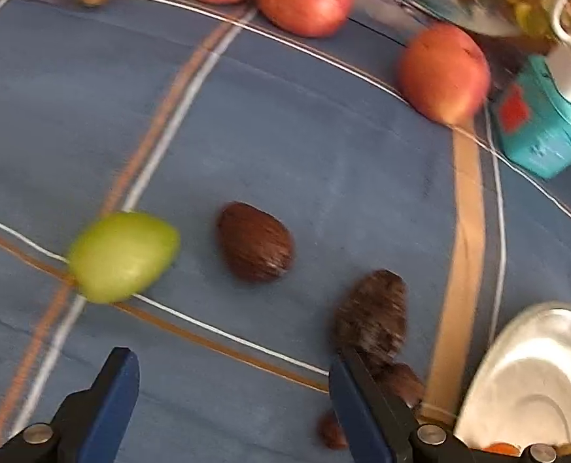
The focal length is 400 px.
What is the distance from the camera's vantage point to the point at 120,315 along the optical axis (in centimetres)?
17.2

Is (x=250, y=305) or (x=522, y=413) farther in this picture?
(x=522, y=413)

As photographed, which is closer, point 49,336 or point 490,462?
point 490,462

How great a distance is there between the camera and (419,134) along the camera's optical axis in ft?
0.926

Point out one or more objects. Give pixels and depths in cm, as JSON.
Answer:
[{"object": "dark brown round fruit", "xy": [254, 242], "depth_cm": 18.3}, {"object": "teal box", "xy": [544, 130], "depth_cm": 28.0}, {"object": "green fruit", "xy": [123, 255], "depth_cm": 15.7}]

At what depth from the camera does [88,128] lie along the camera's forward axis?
0.679ft

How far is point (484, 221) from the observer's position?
0.263 meters

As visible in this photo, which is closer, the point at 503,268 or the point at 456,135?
the point at 503,268

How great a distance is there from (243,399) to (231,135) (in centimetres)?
14.7

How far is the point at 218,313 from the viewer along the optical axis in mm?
188

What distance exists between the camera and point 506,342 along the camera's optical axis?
199mm

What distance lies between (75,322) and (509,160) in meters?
0.355

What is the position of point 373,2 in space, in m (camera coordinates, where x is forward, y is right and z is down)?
(0.319, 0.087, -0.207)

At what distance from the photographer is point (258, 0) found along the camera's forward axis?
0.283m

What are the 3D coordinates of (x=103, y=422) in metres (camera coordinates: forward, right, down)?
(0.074, -0.039, 0.042)

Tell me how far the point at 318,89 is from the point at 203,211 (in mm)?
128

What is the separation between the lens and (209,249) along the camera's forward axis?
0.656ft

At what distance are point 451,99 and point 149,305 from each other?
9.77 inches
